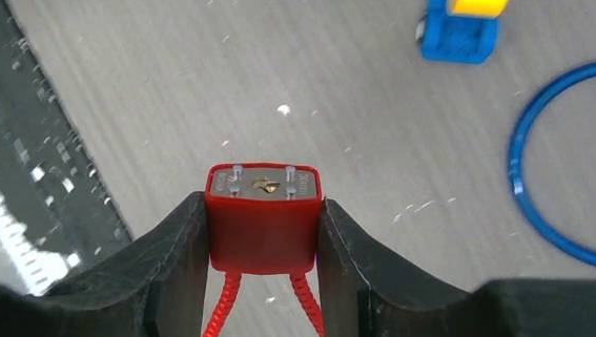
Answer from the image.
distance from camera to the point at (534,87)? 39.7 centimeters from the camera.
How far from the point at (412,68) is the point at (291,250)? I'd say 30.3 centimeters.
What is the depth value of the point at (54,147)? About 43.4 centimeters from the camera.
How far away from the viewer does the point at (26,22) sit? About 41.4 centimeters.
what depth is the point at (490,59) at Approximately 39.5 centimeters.
